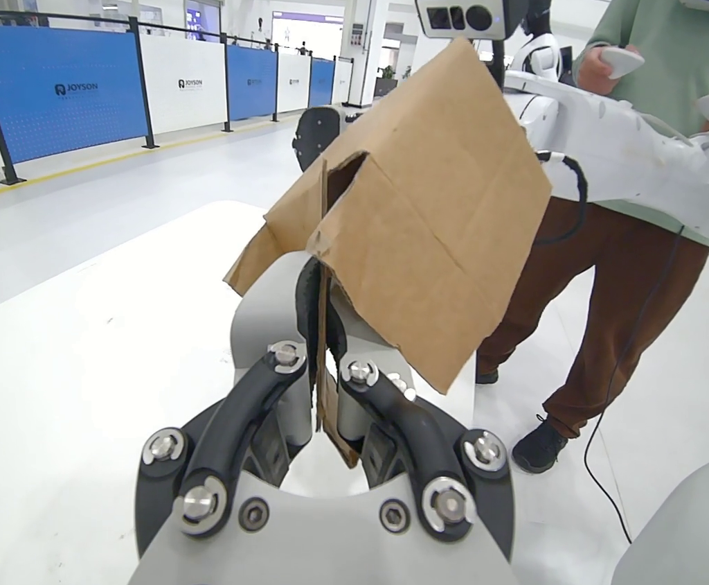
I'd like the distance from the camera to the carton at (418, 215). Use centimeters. 10.6
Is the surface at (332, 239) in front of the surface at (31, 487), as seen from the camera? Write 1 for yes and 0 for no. 1
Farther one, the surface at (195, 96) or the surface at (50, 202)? surface at (195, 96)
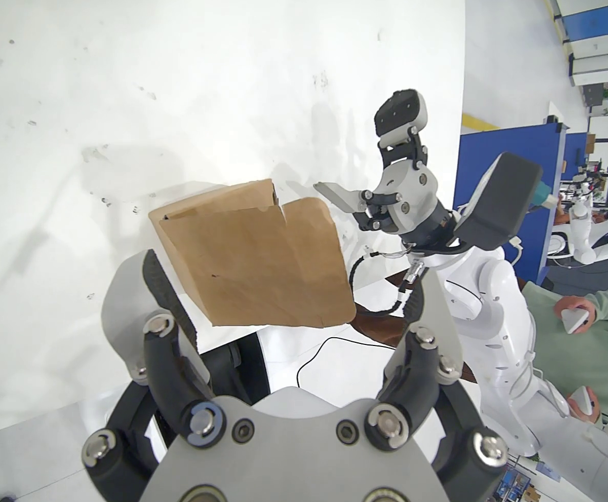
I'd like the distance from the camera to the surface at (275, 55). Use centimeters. 24.8
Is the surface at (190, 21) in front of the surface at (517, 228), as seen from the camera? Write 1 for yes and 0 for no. 0
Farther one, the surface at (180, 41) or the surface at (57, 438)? surface at (57, 438)
